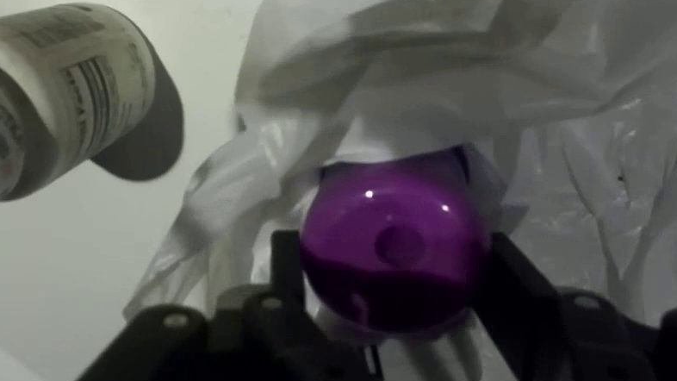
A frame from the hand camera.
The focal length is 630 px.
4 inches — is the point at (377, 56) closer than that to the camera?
Nope

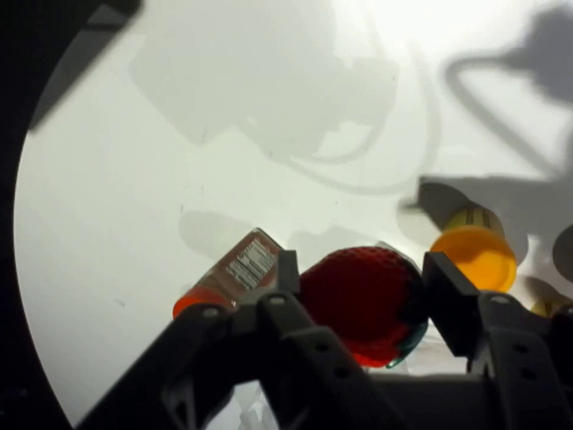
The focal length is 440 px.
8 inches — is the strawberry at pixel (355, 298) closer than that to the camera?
Yep

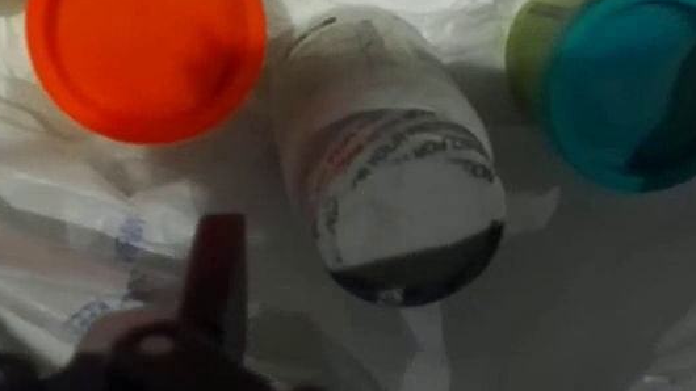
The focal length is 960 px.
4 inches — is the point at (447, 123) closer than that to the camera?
Nope

